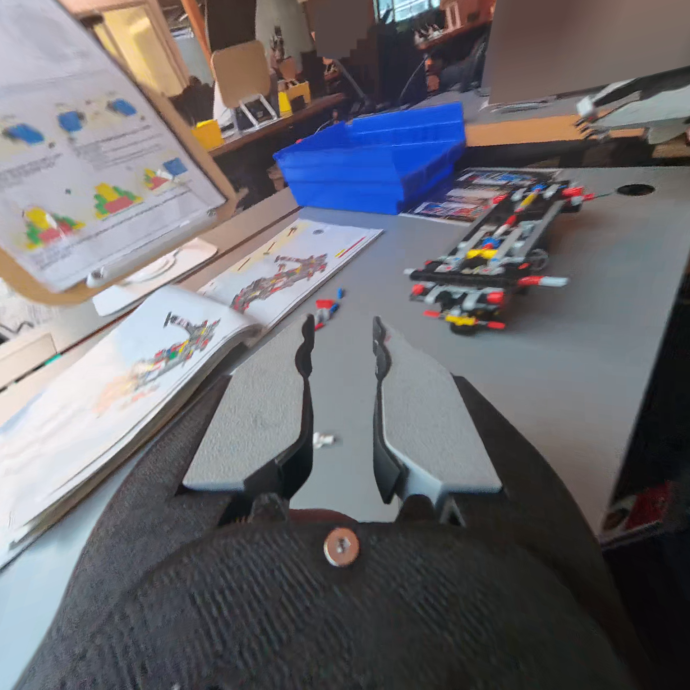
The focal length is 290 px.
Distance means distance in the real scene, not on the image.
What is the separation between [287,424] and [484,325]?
0.241m

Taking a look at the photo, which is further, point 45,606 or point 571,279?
point 571,279

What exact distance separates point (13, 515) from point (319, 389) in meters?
0.257

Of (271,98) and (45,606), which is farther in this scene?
(271,98)

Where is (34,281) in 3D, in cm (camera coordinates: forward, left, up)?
(36.7, 39.4, 8.1)

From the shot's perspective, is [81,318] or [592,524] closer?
[592,524]

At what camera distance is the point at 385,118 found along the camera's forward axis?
582 mm

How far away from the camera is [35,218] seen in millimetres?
373

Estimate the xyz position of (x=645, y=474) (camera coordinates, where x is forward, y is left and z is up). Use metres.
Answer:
(0.265, -0.275, -0.118)

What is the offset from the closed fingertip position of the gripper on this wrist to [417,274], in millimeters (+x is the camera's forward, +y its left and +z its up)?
(103, -64, 47)

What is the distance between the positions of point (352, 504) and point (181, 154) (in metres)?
0.578

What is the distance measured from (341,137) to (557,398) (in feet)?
2.276

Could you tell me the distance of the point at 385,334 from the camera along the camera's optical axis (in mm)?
117

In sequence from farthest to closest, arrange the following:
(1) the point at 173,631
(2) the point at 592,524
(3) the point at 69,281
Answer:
(3) the point at 69,281, (2) the point at 592,524, (1) the point at 173,631

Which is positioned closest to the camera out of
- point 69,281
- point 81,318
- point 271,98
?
point 69,281

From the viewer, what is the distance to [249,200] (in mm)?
2374

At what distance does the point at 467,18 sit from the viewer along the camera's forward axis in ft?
8.951

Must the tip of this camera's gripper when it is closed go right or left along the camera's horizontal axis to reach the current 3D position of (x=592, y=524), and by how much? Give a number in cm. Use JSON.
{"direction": "right", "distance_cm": 13.1}

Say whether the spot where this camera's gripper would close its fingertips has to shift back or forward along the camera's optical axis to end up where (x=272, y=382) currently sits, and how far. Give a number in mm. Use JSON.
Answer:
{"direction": "back", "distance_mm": 62}

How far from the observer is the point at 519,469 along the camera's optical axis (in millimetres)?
66

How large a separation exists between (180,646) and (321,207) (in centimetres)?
63.8

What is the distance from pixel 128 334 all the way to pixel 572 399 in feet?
1.549

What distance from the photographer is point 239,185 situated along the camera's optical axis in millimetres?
2339

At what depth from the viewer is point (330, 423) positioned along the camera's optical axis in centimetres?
23.5

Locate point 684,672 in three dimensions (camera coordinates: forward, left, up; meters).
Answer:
(0.173, -0.203, -0.196)

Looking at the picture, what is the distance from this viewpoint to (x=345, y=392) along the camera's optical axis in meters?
0.253

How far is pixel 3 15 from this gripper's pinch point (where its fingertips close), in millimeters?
674
